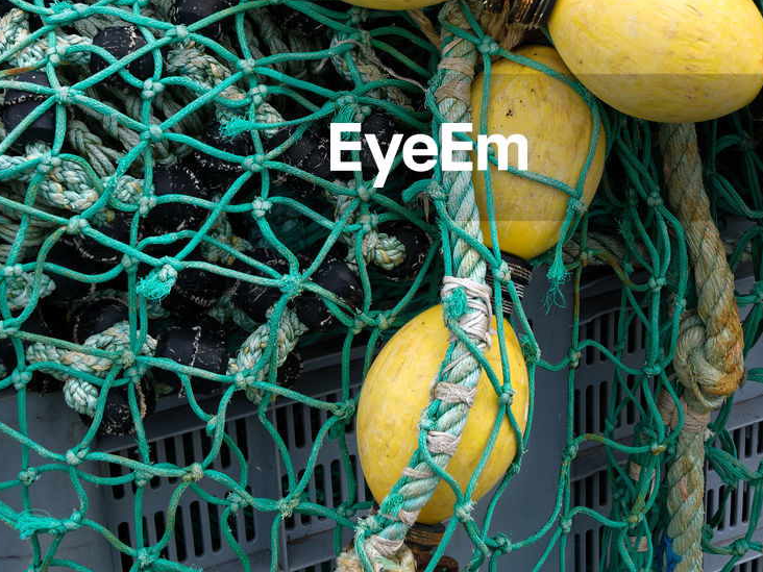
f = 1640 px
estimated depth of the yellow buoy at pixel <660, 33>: 1.35 meters
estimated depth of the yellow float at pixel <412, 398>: 1.38 meters
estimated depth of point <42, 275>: 1.46 meters
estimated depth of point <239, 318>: 1.54 meters
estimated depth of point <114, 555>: 1.57 meters
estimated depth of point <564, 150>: 1.45 meters
